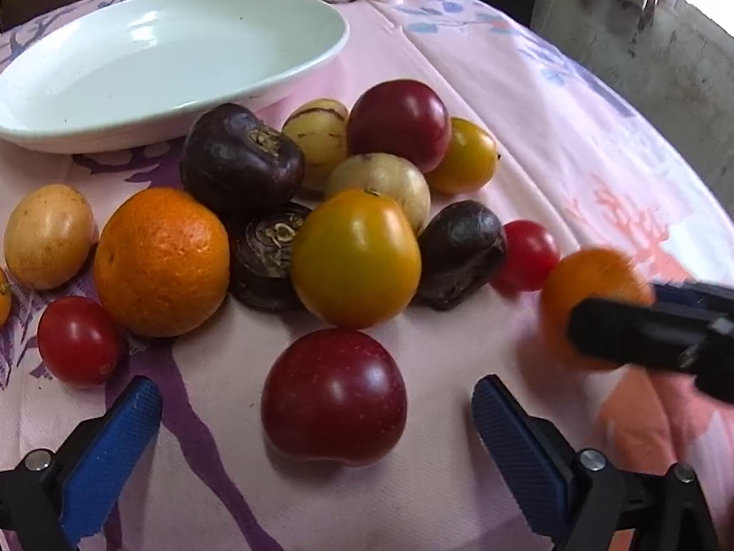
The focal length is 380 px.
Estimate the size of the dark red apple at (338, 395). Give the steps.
Physical span ≈ 3.6 cm
Edge pixels: (264, 387), (406, 404)
Span in pixels = sqrt((406 - 264)^2 + (404 - 387)^2) = 143 px
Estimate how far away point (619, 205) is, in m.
0.182
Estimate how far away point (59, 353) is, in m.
0.098
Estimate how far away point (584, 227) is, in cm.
16.7
